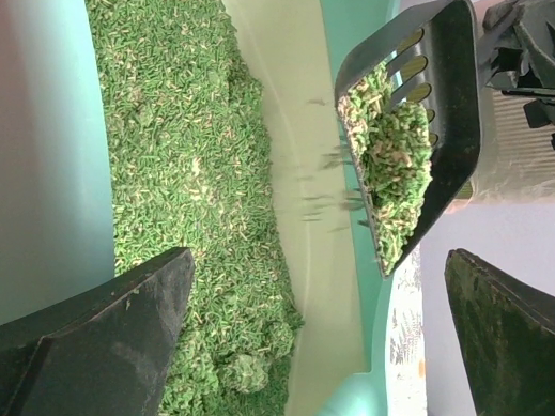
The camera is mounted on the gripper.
Q1. How distant is pixel [71, 25] from the scoop located at [456, 86]?
A1. About 18.7 centimetres, straight-line.

Q2. How distant is pixel [249, 395] from pixel [383, 81]?
A2. About 29.1 centimetres, straight-line.

Q3. How distant is pixel [497, 135] from pixel [551, 29]?
A3. About 15.3 centimetres, straight-line.

Q4. How distant is pixel [308, 249] from pixel [502, 245]?
A4. About 58.0 centimetres, straight-line.

Q5. From the camera, how far is the scoop located at [456, 86]?
A5. That's 23.3 centimetres.

Q6. Depth estimate for pixel [383, 81], please.
A6. Somewhere near 18.1 centimetres.

Q7. How far does pixel [551, 29] lie from the point of view of this shot?
A7. Estimated at 27.0 centimetres.

Q8. So how far away from us is pixel [497, 135] in this picture?
A8. It's 41.2 centimetres away.

